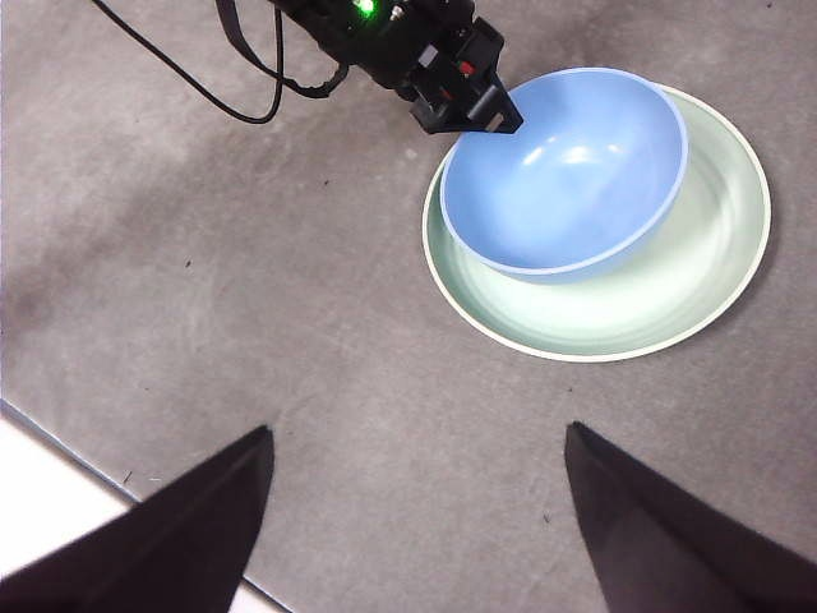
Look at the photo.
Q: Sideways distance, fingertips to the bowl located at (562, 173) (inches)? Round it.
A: 4 inches right.
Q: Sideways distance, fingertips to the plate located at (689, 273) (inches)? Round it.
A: 6 inches right.
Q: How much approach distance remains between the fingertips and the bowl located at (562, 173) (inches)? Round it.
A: 11 inches.
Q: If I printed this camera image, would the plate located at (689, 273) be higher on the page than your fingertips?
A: Yes.
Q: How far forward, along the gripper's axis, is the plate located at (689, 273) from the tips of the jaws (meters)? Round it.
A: 0.21 meters.
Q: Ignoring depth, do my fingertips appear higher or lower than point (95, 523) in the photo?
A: Higher.
